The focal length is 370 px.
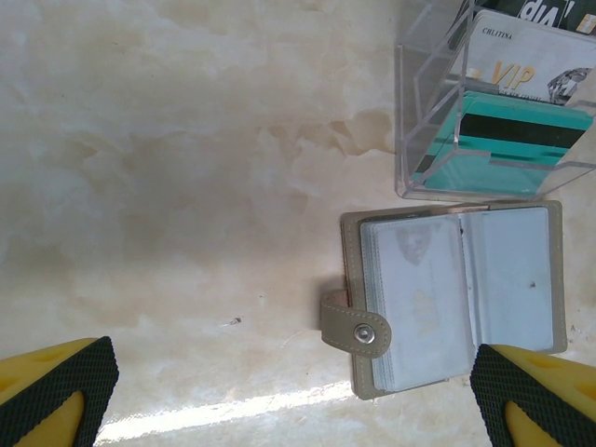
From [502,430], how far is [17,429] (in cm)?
9.9

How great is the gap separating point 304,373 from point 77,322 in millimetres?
114

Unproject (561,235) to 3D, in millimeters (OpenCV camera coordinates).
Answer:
(188, 6, 252)

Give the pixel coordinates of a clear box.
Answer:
[438, 178]

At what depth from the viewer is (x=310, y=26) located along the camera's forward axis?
0.206m

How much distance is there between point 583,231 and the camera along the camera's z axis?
265 mm

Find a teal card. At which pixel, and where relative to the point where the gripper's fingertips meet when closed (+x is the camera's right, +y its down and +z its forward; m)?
[512, 140], offset (0.120, -0.082, 0.105)

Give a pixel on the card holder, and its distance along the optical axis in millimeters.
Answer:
(456, 298), 217 millimeters

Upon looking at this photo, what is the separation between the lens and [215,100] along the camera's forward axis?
0.618 ft

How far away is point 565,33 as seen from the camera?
0.187 meters

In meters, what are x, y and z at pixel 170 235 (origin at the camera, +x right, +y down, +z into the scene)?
(-0.059, 0.004, 0.179)

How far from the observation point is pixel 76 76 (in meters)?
0.169

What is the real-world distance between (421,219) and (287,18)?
13.6cm

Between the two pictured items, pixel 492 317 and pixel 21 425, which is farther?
pixel 492 317

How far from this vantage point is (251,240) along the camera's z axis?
7.53 inches

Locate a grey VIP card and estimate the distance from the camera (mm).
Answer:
[531, 65], 192 mm

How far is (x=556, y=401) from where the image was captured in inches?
2.62

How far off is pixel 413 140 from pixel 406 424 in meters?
0.166

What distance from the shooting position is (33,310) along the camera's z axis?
6.32 inches

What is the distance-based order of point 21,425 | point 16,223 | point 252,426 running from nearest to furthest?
point 21,425, point 16,223, point 252,426

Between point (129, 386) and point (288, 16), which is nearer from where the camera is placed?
point (129, 386)
